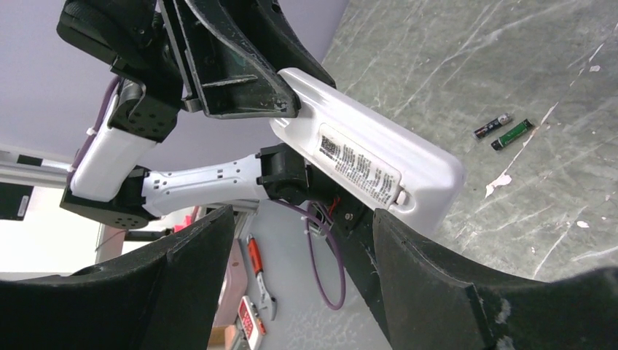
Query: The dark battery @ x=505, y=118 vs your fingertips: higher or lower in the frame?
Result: In the frame, the dark battery @ x=505, y=118 appears higher than the fingertips.
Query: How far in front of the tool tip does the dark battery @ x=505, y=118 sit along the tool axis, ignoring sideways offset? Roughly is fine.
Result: Close to 0.18 m.
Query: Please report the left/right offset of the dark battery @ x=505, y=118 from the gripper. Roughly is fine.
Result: About 0.21 m right.
